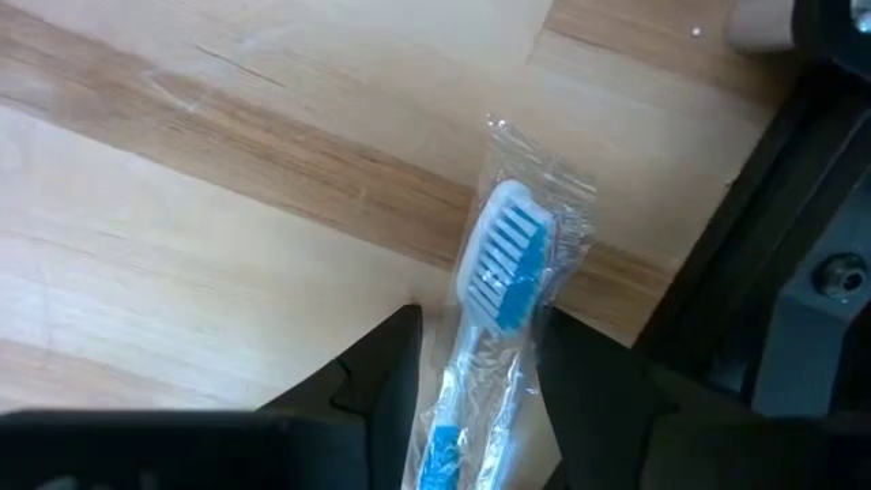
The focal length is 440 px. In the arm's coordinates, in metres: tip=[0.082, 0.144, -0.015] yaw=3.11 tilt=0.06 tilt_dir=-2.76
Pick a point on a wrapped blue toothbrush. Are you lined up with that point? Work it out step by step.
Wrapped blue toothbrush: at (500, 278)
Going straight down, the gripper lands at: (478, 322)
Offset right in the image ≈ 0.002 m
Offset up in the image ≈ 0.016 m
Image right, in the arm's axes = (cos(yaw), sin(yaw)) = (cos(3.11), sin(3.11)) = (-1.000, 0.032)
Image up, in the arm's axes = (-sin(yaw), cos(yaw)) = (-0.032, -1.000)
Move = offset right × image right + offset up × image up = 0.002 × (-1.000, 0.032) + 0.016 × (-0.032, -1.000) = (-0.003, -0.016) m
New position = tip + move = (0.082, 0.144) + (-0.003, -0.016) = (0.079, 0.128) m
Distance to move = √((-0.003)² + (-0.016)²) = 0.016 m
Lined up (within 0.02 m)? 0.016 < 0.02, so yes
